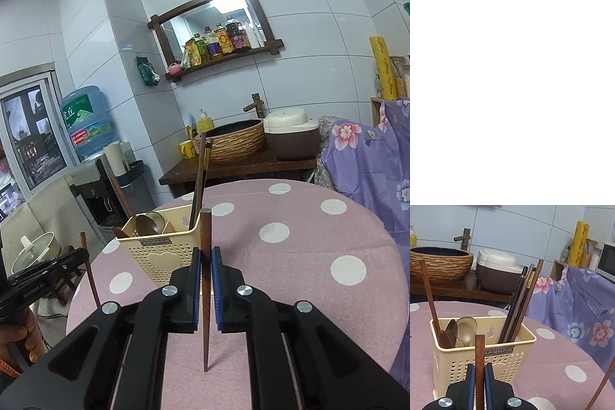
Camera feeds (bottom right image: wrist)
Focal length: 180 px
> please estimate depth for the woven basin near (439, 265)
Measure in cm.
That's 74.4 cm.
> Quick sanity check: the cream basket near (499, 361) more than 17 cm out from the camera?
yes
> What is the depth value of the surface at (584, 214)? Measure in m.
About 1.310 m.
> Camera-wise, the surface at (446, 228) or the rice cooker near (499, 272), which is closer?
The rice cooker near (499, 272) is closest.
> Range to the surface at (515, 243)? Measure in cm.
125.8 cm.
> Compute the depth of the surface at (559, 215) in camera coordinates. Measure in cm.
Estimated at 126.2 cm.
